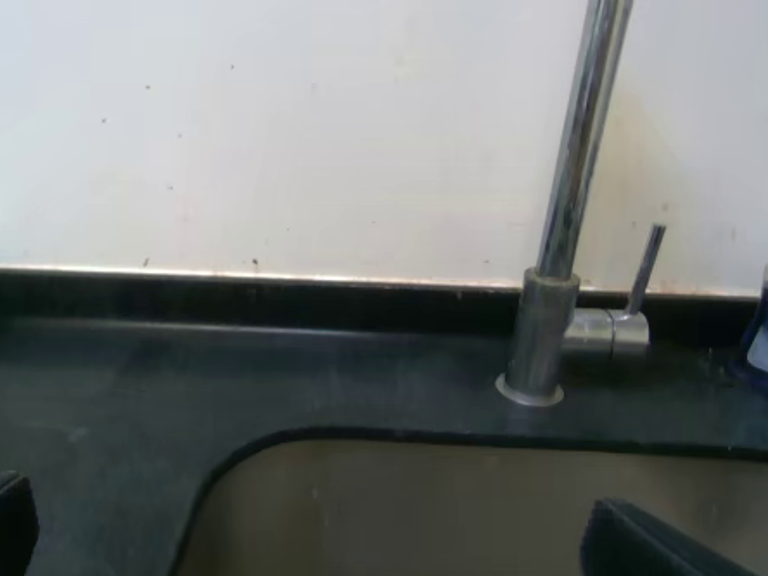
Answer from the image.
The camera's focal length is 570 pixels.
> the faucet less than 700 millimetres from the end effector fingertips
yes
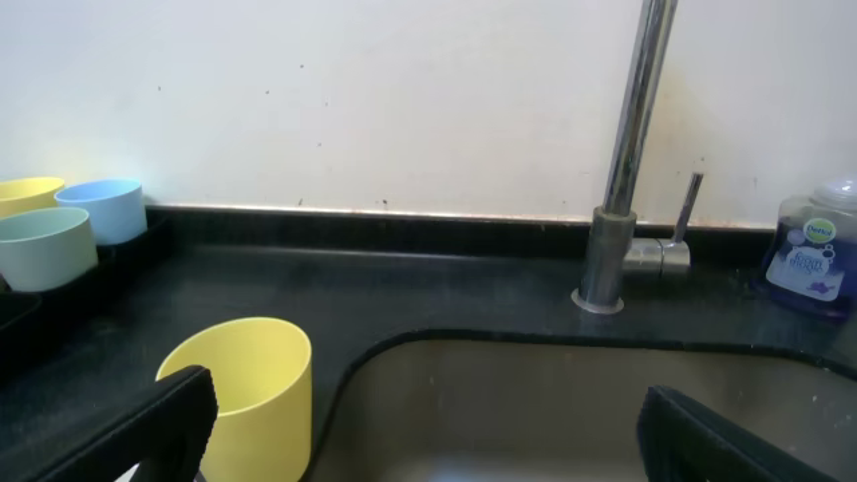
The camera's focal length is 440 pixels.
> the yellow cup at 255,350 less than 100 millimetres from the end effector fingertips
no
